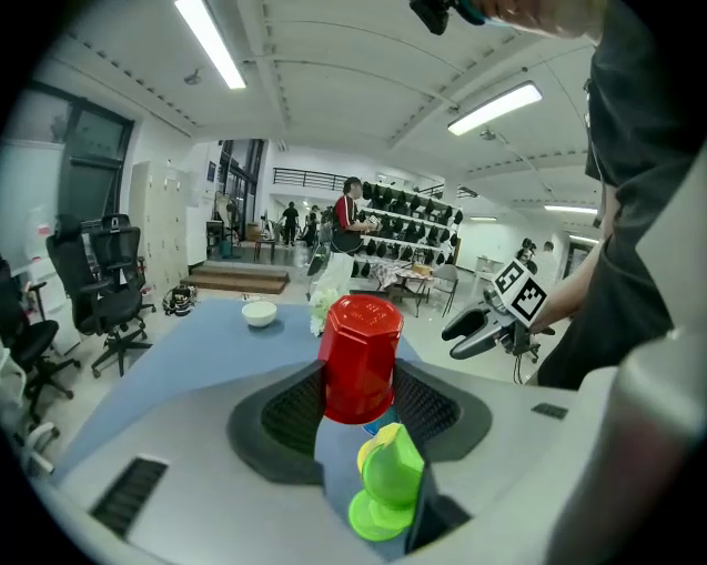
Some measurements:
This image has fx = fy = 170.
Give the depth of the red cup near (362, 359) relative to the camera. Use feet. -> 0.3 ft
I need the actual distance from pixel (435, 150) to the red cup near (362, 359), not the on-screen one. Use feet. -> 12.3 ft
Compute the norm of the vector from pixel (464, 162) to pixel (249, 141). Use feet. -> 18.2 ft
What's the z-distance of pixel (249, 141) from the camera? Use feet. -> 11.5 ft
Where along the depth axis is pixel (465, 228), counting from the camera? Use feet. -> 15.3 ft
